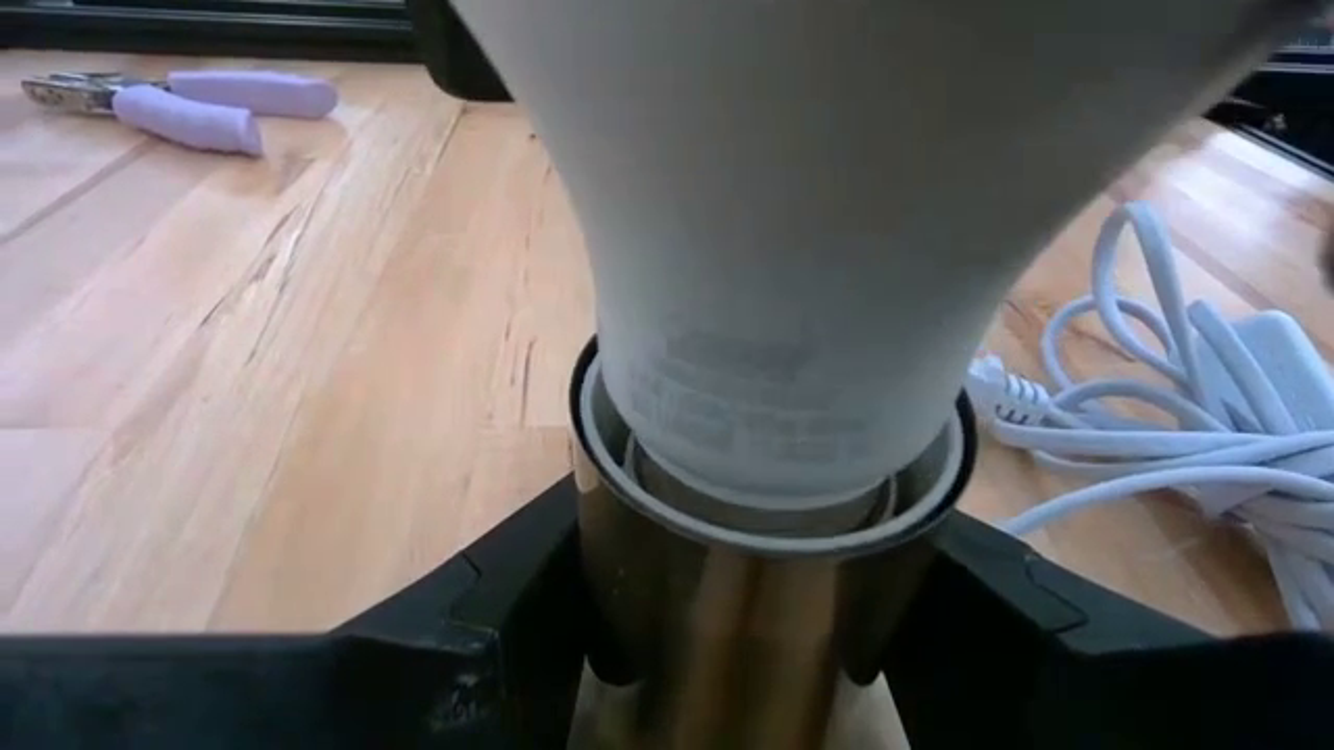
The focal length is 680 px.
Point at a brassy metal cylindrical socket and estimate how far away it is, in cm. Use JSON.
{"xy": [747, 611], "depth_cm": 6.8}
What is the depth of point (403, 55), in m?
0.41
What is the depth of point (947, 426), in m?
0.07
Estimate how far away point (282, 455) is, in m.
0.16
